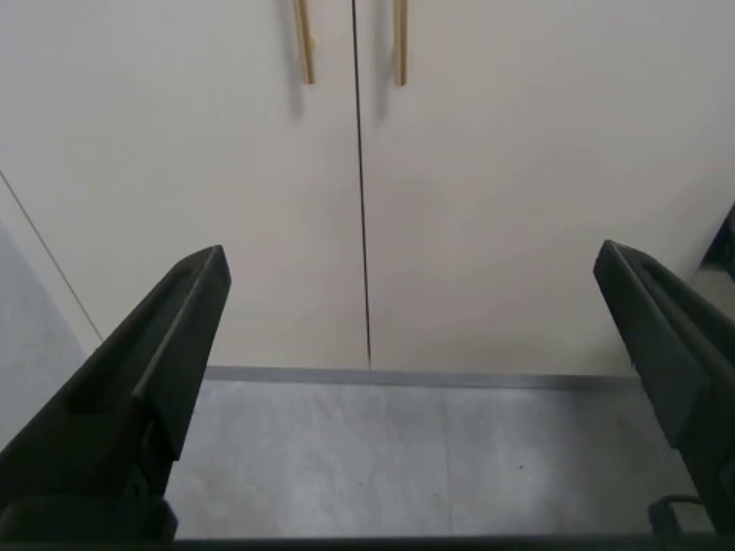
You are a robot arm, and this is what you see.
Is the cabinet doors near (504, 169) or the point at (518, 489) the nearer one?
the cabinet doors near (504, 169)
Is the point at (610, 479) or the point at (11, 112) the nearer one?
the point at (11, 112)
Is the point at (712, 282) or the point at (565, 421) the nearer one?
the point at (712, 282)
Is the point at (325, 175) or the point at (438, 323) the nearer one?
the point at (325, 175)
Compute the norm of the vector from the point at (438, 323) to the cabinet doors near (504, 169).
260 mm
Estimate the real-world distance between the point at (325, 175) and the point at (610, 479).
639 mm
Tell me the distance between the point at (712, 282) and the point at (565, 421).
343 mm
